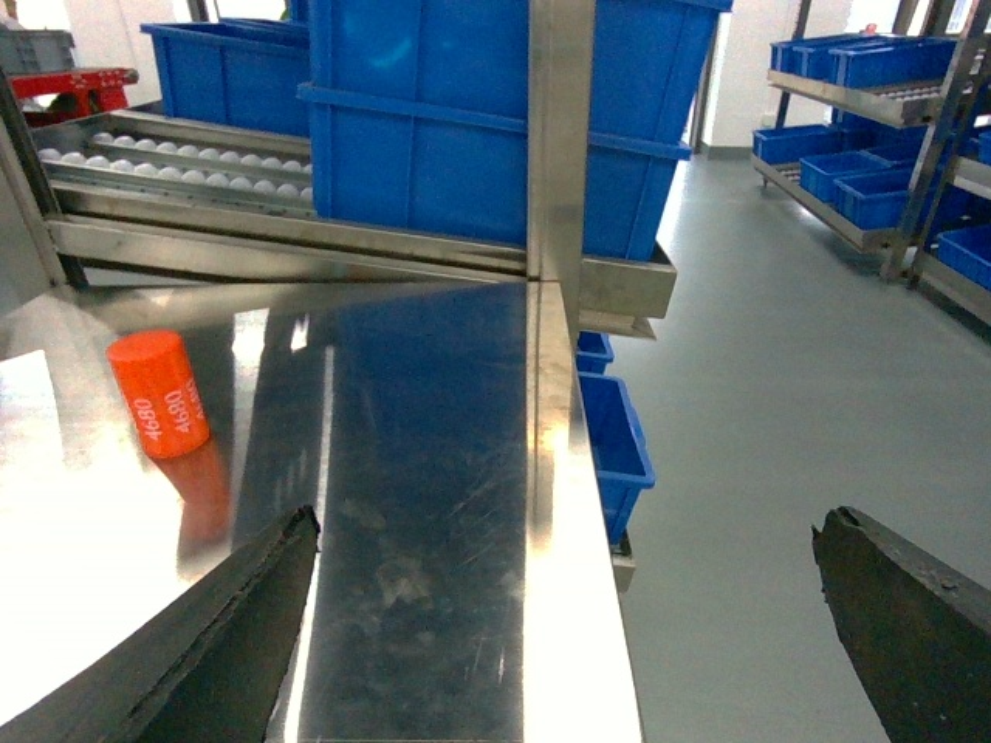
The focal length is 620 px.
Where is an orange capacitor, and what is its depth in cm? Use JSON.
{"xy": [149, 362], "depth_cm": 41.1}
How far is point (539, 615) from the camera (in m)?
0.33
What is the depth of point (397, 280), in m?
0.77
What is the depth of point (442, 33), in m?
0.70
